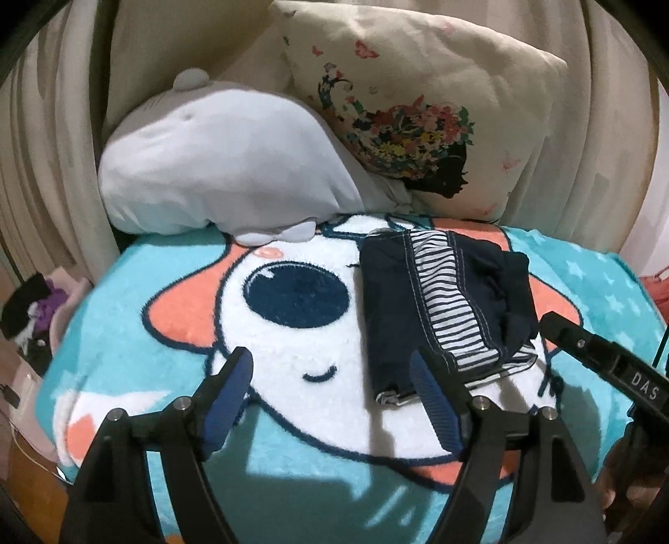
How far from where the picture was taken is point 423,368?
100 millimetres

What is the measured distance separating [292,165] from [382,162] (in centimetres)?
12.1

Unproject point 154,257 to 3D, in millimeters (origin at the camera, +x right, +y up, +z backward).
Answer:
(-231, 30, -275)

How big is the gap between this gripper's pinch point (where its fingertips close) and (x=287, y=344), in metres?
0.078

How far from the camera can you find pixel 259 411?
156 mm

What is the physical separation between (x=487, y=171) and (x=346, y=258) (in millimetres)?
230

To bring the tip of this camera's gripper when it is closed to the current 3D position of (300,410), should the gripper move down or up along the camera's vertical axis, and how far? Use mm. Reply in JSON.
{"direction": "down", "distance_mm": 54}

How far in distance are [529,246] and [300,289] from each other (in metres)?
0.369

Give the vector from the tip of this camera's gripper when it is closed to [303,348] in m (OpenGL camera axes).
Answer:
(-0.022, -0.019, -0.065)

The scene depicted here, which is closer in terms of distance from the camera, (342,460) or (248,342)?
(342,460)

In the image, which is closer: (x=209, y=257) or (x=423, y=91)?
(x=423, y=91)

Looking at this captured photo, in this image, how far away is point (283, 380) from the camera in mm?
174

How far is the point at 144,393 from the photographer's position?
0.490 ft

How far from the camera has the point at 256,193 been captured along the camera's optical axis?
264 mm

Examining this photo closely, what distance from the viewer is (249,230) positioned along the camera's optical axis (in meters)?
0.302

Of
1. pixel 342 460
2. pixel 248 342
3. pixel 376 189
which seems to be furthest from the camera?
pixel 376 189

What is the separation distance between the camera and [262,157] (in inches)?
9.64

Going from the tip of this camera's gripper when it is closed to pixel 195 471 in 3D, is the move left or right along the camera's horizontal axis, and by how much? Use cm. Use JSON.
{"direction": "left", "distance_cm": 3.5}

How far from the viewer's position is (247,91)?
0.239 meters

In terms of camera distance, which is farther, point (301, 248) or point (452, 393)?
point (301, 248)

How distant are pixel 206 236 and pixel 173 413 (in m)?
0.297

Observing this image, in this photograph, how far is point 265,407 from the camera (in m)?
0.158

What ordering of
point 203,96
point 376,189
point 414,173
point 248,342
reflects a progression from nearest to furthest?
point 248,342 < point 203,96 < point 414,173 < point 376,189

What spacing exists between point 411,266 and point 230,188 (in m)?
0.204

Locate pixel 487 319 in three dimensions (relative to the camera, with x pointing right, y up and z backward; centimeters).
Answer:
(11.9, -3.0, -16.9)

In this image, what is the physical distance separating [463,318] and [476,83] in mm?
255

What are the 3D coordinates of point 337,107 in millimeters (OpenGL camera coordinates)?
(7, 206, -257)
